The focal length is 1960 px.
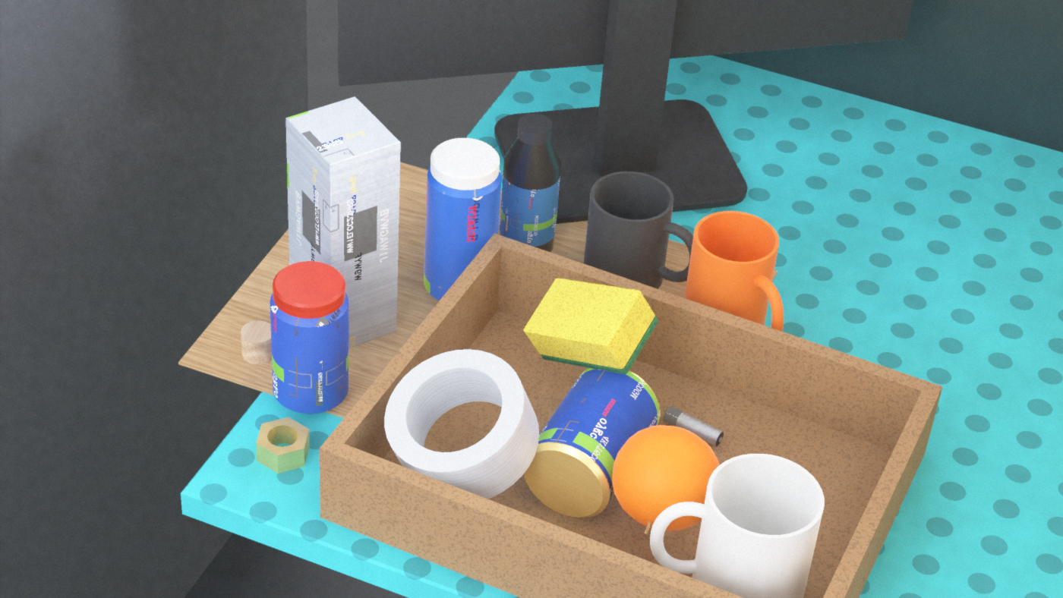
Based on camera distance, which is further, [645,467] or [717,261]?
[717,261]

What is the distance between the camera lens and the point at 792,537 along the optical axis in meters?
1.392

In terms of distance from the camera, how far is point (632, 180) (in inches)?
68.94

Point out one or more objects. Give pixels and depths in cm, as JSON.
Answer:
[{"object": "nut", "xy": [282, 435], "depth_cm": 158.2}]

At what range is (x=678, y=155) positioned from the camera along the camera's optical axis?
6.248 ft

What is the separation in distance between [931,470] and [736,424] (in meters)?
0.163

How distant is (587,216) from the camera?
1827 millimetres

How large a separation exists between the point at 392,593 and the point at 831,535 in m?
1.050

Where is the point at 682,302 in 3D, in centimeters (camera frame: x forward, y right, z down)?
(163.3, 12.5, 0.3)

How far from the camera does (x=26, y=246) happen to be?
184.7 cm

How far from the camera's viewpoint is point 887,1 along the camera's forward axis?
1.850 metres

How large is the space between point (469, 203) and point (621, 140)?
0.252m

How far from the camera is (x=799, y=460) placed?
1.601 meters

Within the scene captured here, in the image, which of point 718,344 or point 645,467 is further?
point 718,344

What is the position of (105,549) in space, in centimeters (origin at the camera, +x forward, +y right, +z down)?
(220.5, -47.9, 28.2)

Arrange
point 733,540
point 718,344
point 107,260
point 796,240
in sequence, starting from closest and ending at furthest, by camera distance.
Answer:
1. point 733,540
2. point 718,344
3. point 796,240
4. point 107,260

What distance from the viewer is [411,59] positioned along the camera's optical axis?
1.766m

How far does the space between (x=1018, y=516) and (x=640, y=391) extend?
0.322 meters
